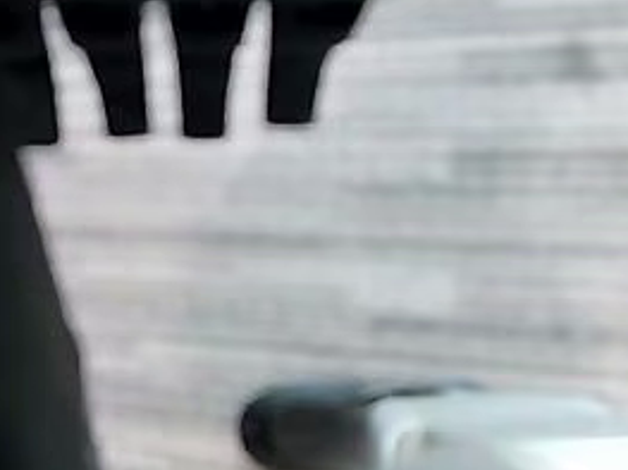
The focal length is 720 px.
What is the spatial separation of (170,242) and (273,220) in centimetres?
9.3

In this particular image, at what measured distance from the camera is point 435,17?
0.610 metres

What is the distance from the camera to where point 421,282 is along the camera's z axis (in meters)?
0.587

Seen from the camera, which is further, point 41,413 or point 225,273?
point 225,273

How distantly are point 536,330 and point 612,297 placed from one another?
0.058 meters

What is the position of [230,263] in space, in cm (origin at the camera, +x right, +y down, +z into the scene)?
(-7.2, 2.4, 61.3)

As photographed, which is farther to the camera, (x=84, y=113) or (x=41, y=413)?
(x=84, y=113)

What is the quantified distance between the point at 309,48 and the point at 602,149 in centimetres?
50.8

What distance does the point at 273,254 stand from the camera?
608mm

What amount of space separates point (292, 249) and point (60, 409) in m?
0.518

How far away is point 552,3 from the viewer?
596 millimetres

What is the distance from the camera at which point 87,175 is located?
0.647 metres

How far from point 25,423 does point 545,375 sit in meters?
0.528

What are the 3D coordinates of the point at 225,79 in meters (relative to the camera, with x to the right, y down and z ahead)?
(-0.016, -0.028, 0.129)

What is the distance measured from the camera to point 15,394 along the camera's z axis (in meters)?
0.080

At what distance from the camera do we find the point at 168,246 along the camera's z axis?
2.048 feet

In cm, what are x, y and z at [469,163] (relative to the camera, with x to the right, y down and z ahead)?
(12.0, -5.9, 59.3)

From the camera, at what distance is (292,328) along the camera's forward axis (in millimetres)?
599

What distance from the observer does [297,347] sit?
1.956 ft

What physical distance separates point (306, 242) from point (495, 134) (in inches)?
6.76
